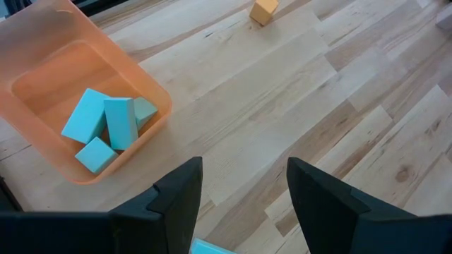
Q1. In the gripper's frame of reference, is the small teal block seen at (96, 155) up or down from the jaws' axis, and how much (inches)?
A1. The gripper's vertical error to the small teal block seen at (96, 155), expressed in its own frame, is 2.3 in down.

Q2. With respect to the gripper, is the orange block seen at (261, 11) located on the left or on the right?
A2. Right, I think.

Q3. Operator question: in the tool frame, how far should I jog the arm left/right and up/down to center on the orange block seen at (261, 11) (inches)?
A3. In the gripper's own frame, pointing the fingers straight at the orange block seen at (261, 11) calls for a shift of 1.7 in right and 4.2 in up.

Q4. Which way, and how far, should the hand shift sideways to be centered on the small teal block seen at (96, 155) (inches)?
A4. From here, 6.2 in left.

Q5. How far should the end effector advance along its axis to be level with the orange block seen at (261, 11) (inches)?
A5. Approximately 12.1 in.

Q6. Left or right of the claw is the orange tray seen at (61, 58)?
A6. Going by the photo, left.

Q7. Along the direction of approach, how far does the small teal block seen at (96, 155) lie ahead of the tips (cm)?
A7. The small teal block seen at (96, 155) is 13.1 cm ahead.

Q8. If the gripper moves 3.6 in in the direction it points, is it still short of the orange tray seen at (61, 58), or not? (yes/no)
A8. yes

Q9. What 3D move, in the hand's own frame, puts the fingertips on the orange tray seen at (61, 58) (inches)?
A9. The fingertips will meet the orange tray seen at (61, 58) after a gripper-frame move of 9.1 in left, 1.6 in up and 8.5 in forward.

